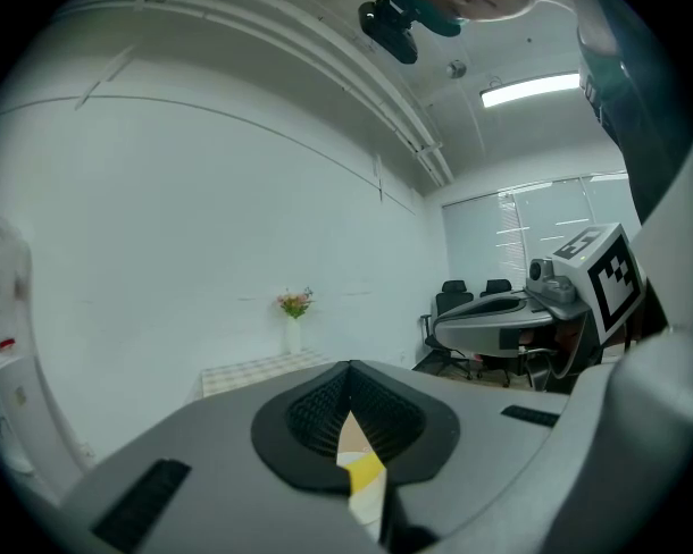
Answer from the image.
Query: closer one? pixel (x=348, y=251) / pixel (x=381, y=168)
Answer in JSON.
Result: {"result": "pixel (x=348, y=251)"}
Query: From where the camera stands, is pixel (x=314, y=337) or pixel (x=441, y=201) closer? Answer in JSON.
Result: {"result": "pixel (x=314, y=337)"}
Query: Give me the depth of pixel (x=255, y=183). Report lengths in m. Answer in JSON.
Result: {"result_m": 0.80}
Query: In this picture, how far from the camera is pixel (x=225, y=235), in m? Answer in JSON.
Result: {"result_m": 0.70}
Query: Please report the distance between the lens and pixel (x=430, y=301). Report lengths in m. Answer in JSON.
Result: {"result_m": 2.32}
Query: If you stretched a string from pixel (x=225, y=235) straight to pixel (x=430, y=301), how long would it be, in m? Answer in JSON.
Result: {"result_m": 2.46}
